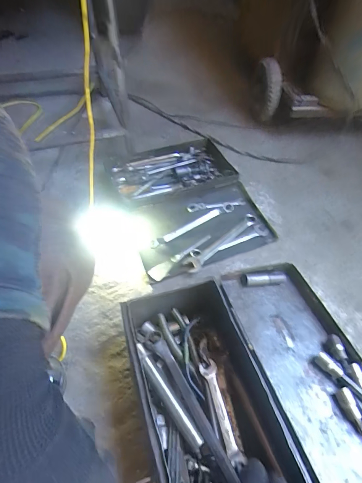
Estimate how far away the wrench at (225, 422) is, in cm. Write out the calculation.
Opposite edges: (204, 363), (240, 470)
Physical span parallel to the image plane ~ 16.7 cm
Apparent span = sqrt((240 - 204)**2 + (470 - 363)**2) = 113 px
Focal length ~ 300 px
Depth = focal length * physical span / apparent span = 300 * 16.7 / 113 = 44.3 cm
